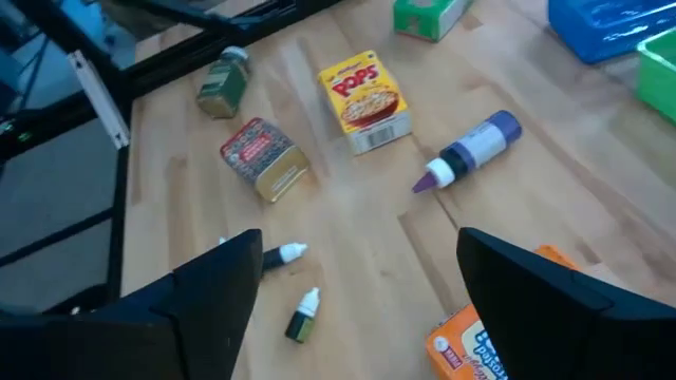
Is a small leftward camera yaw a good way to centre the bottle at 493,135?
Answer:
no
If the left side of the image is trimmed away right up to the gripper, is the bottle at 493,135 removed?
Answer:
no
